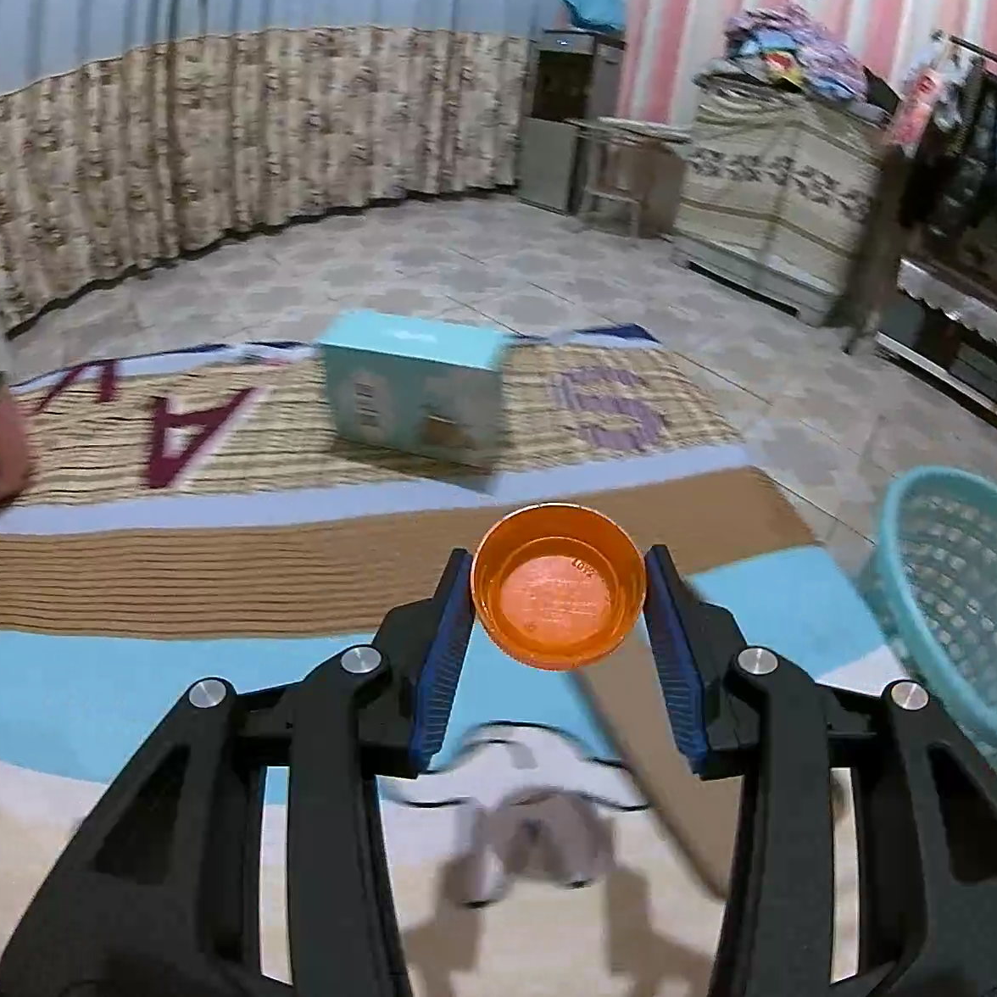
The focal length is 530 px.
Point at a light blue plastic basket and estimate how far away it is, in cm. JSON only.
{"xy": [978, 597], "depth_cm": 34.4}
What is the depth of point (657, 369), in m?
0.430
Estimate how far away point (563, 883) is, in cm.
13.5
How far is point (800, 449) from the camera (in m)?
1.205
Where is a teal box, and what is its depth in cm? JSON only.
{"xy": [418, 387], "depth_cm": 28.2}
